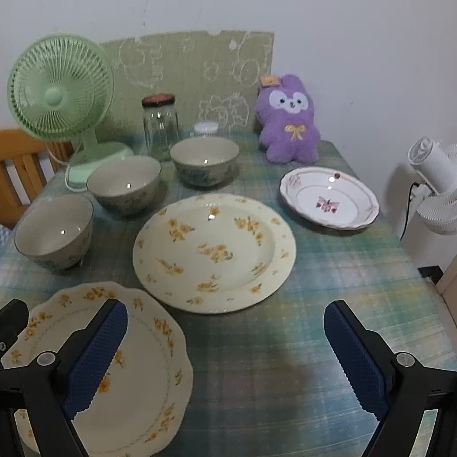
Query: Using the usual image convention with the origin at the top-left corner, which has a smaller row index: the purple plush rabbit or the white fan?
(1) the purple plush rabbit
(2) the white fan
Result: (1) the purple plush rabbit
Query: To give the purple plush rabbit more sideways clearance from the white fan, which way should the purple plush rabbit be slid in the image, left or right?
(1) left
(2) right
Result: (1) left
Query: After a horizontal flip of the picture, would the white fan sit further to the right or left than the purple plush rabbit?
(1) left
(2) right
Result: (1) left
Query: If rows were numbered upward starting from the bottom edge, which of the white fan or the purple plush rabbit would be in a higher-numbered row?
(1) the purple plush rabbit
(2) the white fan
Result: (1) the purple plush rabbit
